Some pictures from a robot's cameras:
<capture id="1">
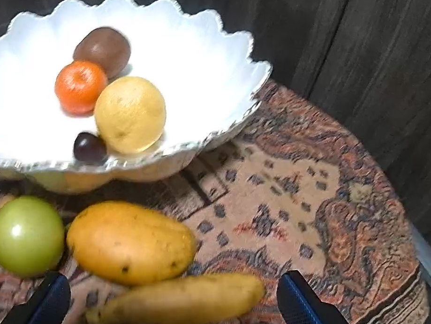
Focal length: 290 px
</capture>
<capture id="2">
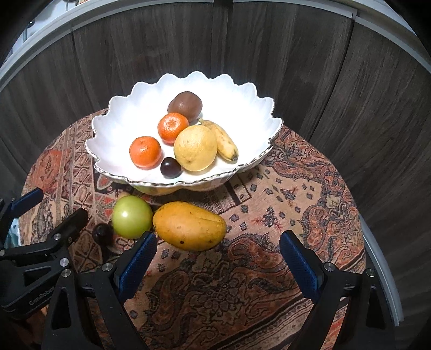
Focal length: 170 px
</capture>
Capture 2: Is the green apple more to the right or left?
left

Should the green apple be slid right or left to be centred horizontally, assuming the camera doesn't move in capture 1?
right

